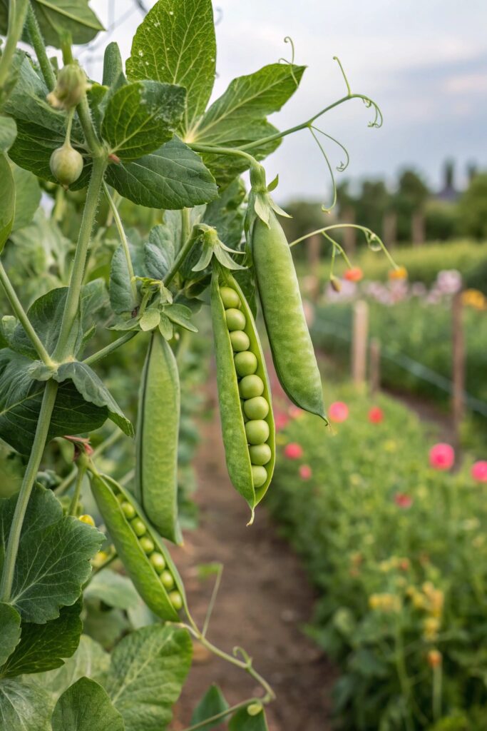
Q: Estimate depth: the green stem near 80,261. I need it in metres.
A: 0.383
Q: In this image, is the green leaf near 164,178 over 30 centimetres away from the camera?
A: yes
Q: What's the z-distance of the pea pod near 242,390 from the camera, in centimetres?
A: 41.5
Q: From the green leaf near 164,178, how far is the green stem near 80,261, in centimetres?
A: 4.2
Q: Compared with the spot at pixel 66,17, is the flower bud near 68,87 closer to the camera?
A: yes
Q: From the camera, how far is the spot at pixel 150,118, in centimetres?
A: 37.1
